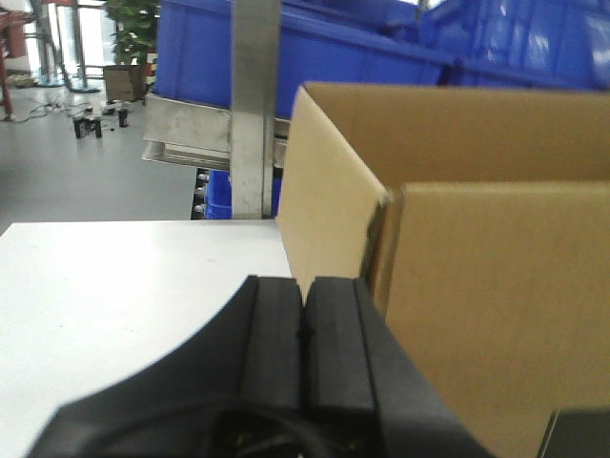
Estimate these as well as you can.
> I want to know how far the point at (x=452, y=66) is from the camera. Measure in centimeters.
77.5 cm or so.
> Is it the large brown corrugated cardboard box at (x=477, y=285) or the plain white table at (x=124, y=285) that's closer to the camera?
It's the large brown corrugated cardboard box.
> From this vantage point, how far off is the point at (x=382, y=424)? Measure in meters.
Depth: 0.064 m.
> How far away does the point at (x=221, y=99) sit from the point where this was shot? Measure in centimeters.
About 72.7 cm.
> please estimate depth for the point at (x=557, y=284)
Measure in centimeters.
About 23.2 cm from the camera.
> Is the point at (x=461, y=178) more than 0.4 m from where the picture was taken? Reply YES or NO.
YES
